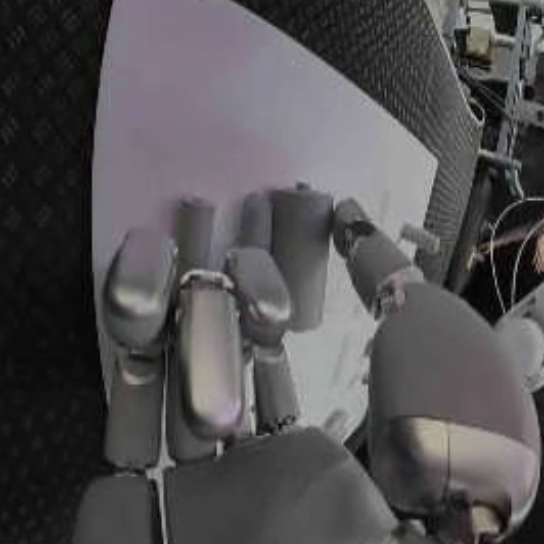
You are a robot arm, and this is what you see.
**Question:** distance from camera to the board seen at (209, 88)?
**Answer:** 10.6 centimetres

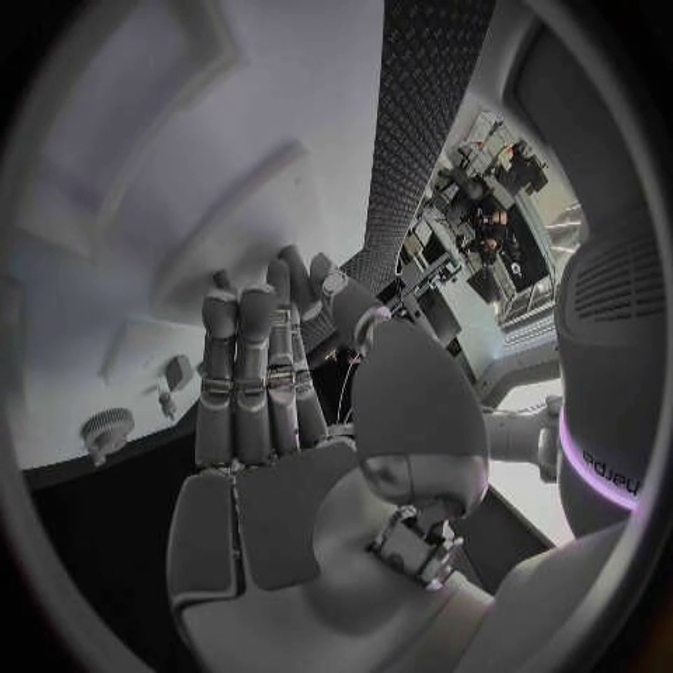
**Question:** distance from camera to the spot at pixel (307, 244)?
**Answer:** 14.8 centimetres

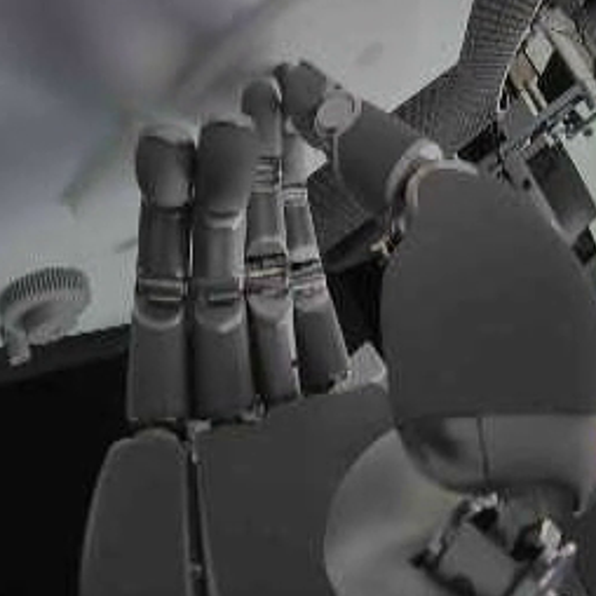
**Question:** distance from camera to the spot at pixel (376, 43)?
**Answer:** 13.8 centimetres

